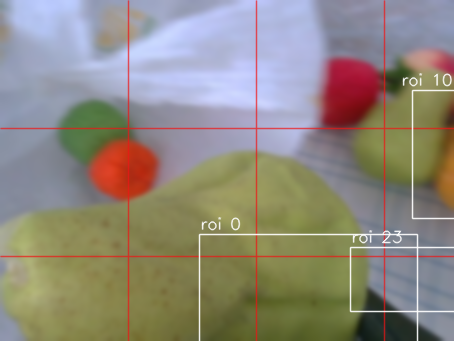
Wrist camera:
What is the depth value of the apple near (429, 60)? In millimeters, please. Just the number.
225

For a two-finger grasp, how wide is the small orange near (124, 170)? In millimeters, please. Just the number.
61

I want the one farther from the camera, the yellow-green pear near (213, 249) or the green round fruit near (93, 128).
green round fruit

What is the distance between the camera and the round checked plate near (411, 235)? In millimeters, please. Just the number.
211

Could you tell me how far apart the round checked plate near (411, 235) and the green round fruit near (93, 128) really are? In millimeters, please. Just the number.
303

